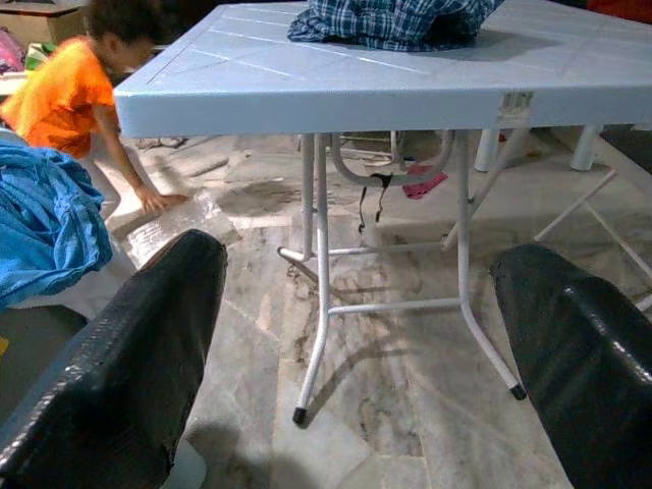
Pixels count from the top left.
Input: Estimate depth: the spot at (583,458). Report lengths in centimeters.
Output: 7.1
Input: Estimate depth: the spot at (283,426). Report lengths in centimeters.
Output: 92.5
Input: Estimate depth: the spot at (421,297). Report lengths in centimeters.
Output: 123.3
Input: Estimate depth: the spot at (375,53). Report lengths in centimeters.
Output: 49.1
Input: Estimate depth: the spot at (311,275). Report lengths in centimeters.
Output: 131.8
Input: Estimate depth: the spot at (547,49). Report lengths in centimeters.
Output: 51.3
